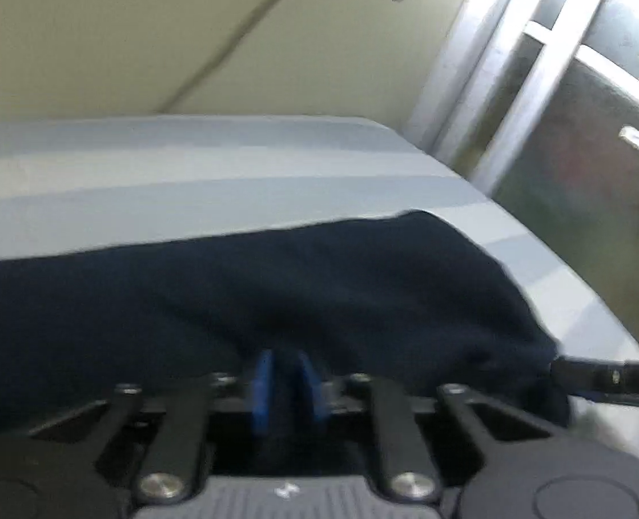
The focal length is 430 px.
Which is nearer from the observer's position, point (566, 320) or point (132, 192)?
point (132, 192)

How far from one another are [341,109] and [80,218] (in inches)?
16.73

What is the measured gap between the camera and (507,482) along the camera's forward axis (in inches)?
2.27

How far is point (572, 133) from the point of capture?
0.53 m

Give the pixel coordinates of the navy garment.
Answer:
[173,306]

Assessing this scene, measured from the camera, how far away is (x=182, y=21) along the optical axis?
350 mm

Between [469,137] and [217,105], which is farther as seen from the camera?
[469,137]

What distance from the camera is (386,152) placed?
0.53 metres

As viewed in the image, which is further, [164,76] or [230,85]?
[230,85]

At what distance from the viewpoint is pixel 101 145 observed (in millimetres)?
326

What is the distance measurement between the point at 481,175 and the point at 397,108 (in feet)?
0.57

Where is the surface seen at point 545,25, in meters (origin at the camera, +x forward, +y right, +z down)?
(0.531, 0.364, -0.366)

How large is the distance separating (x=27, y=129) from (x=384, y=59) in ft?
1.55

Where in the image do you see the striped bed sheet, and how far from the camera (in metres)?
(104,176), 0.292 metres

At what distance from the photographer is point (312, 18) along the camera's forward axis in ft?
1.45

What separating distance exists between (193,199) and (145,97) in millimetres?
162

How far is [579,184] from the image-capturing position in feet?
1.80

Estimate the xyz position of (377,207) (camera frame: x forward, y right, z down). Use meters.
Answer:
(0.397, 0.055, -0.048)

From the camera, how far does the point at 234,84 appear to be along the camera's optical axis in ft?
1.45
